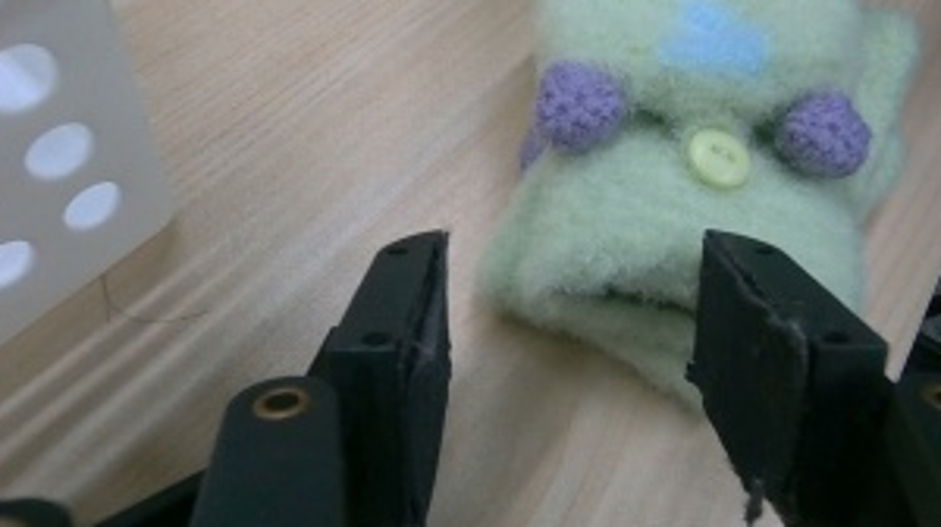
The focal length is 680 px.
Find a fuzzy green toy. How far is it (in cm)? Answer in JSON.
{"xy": [726, 70], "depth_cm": 12.6}
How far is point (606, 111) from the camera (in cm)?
12.2
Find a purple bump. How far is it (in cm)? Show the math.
Position in the image: (823, 139)
Edges: (795, 108), (855, 168)
Apparent span = sqrt((855 - 795)^2 + (168 - 108)^2) = 85 px
Physical span: about 1.5 cm
Distance = focal length * physical span / apparent span = 680 * 1.5 / 85 = 12.0 cm
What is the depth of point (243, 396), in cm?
6.9
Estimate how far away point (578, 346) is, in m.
0.139
